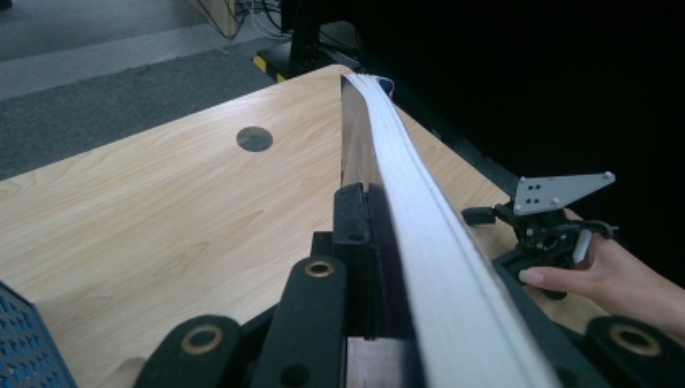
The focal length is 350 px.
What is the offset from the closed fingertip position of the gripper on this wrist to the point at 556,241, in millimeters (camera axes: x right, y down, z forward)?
(208, 43, 241)

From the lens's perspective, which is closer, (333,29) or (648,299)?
(648,299)

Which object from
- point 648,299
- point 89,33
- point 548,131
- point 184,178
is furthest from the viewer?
point 89,33

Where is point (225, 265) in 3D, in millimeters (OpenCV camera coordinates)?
(-124, 77, 370)

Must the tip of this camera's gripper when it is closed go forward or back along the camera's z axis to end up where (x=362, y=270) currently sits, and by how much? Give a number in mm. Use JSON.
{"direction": "back", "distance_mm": 30}

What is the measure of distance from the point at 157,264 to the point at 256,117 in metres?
0.251

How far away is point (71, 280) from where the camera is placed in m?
0.328

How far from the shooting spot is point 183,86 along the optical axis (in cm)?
139.3

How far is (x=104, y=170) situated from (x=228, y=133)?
0.506 ft

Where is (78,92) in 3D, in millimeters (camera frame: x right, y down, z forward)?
(-948, -361, 1245)

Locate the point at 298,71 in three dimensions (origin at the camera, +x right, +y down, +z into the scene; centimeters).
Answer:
(-20.0, -55.1, 158.6)

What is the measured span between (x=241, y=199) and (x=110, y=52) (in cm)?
140.9

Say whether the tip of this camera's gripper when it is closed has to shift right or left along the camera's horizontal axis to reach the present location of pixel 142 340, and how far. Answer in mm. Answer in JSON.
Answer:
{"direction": "left", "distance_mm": 190}

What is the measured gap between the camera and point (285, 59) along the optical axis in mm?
1610

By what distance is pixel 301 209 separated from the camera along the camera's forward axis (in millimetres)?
435

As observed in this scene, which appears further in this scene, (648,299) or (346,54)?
(346,54)

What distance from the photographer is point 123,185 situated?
1.309 ft

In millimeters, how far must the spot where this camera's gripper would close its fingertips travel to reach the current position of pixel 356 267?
33

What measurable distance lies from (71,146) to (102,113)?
0.551 ft

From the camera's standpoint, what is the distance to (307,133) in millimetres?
519

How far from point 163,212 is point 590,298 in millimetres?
457

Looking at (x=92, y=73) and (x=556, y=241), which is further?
(x=92, y=73)

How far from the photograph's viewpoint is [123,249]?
355 mm

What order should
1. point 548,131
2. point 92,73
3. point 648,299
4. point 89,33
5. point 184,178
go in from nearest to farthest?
1. point 648,299
2. point 184,178
3. point 548,131
4. point 92,73
5. point 89,33

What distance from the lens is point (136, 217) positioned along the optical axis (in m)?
0.380

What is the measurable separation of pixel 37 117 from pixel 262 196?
3.862 feet

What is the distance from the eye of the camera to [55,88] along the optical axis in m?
1.233
